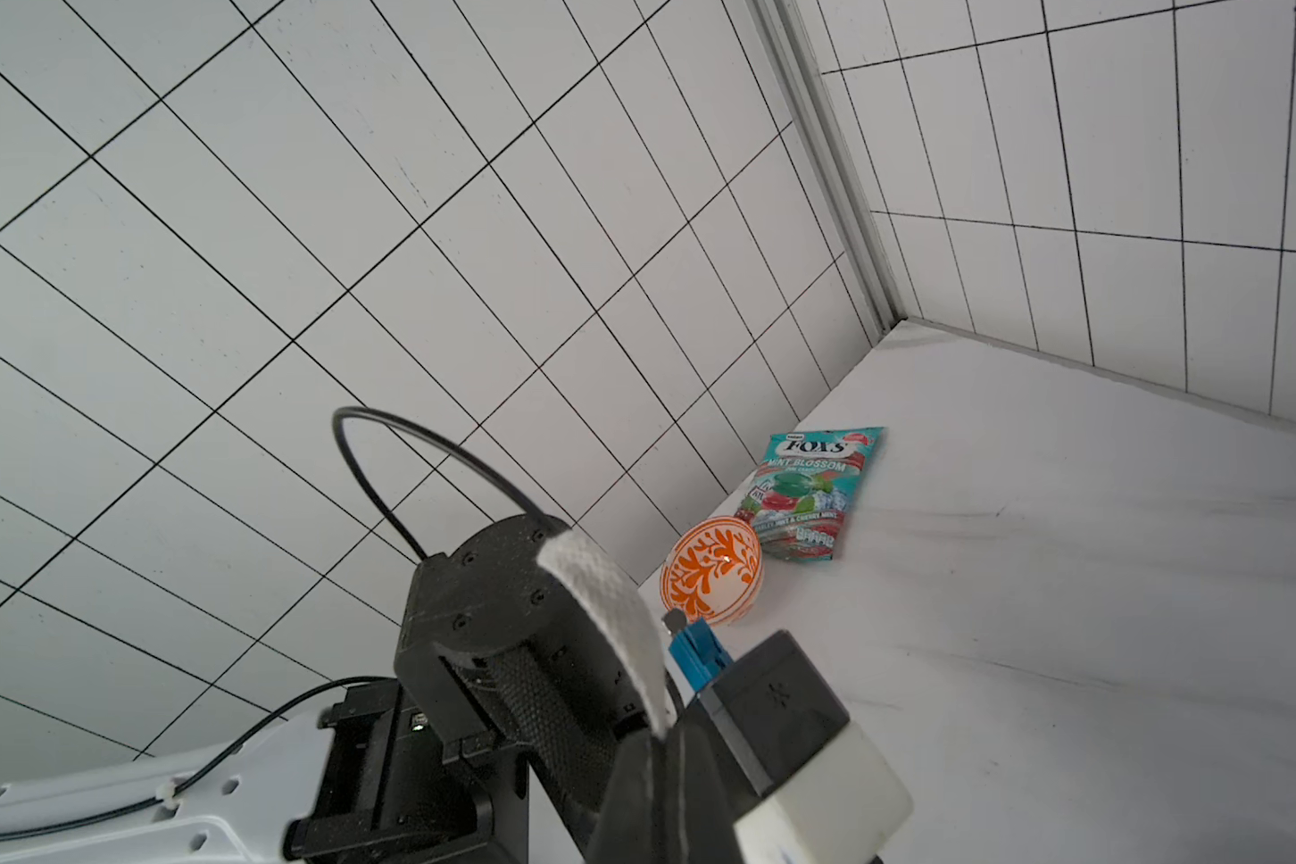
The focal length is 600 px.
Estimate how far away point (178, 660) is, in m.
0.555
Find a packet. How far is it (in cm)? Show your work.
Pixel: (808, 476)
Edge pixels: (774, 555), (826, 430)
Size in the image = √((826 − 774)² + (555 − 430)²) = 135 px
True size ≈ 15.5 cm
Distance = focal length × true size ÷ size in the image = 600 × 15.5 ÷ 135 = 68.9 cm
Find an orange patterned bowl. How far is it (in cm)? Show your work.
Pixel: (713, 572)
Edge pixels: (674, 549), (757, 589)
Size in the image = √((757 − 674)² + (589 − 549)²) = 92 px
True size ≈ 9.8 cm
Distance = focal length × true size ÷ size in the image = 600 × 9.8 ÷ 92 = 63.9 cm
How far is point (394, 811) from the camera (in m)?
0.222
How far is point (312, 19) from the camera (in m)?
0.458
